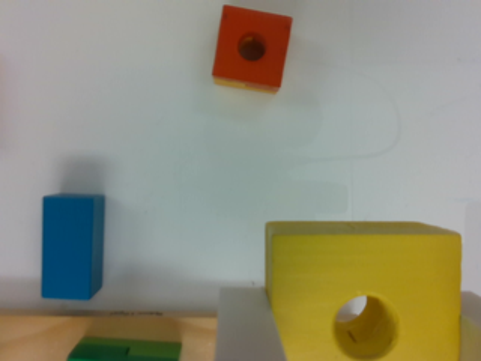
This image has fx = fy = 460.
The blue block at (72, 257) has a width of 3.4 cm.
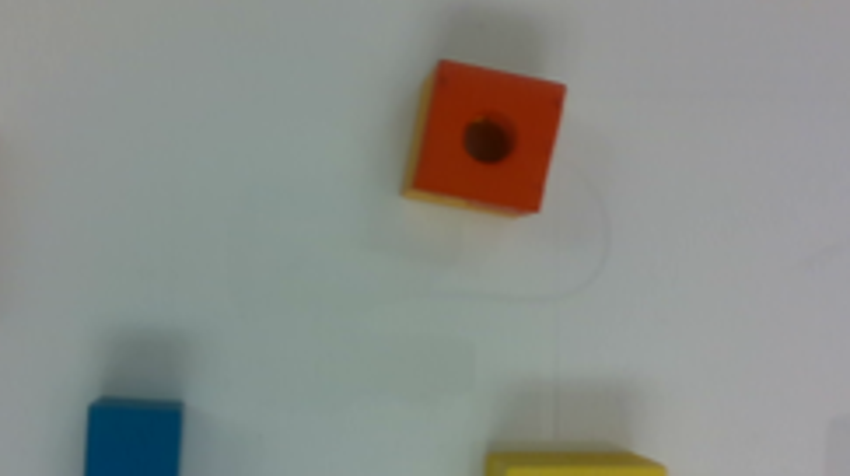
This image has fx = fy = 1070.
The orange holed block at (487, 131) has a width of 4.2 cm.
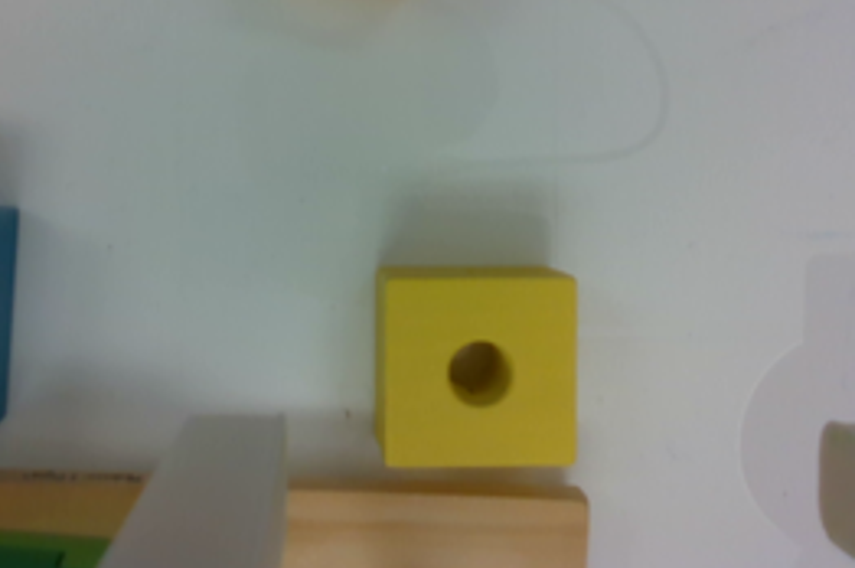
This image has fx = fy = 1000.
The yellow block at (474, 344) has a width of 5.1 cm.
